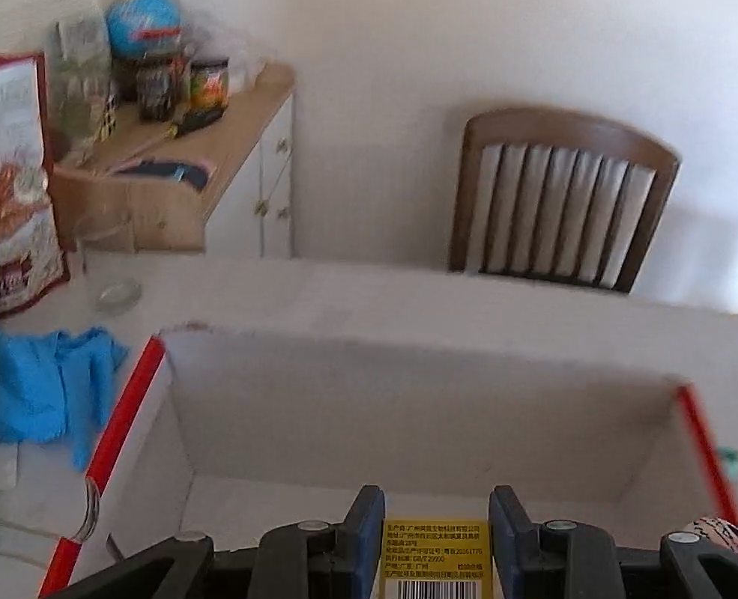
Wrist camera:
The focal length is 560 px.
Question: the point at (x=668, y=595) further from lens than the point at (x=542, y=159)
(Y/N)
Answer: N

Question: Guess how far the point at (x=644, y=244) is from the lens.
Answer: 110.5 cm

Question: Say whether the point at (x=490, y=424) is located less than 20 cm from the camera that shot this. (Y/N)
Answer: N

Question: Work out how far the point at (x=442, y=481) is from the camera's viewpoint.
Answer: 32.0 cm

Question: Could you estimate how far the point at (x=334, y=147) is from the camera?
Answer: 113.7 cm

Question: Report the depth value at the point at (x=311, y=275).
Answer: 52.3 cm

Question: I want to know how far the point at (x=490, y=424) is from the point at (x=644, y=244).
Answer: 98.6 cm

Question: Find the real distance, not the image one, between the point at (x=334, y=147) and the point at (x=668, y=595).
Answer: 113.0 cm

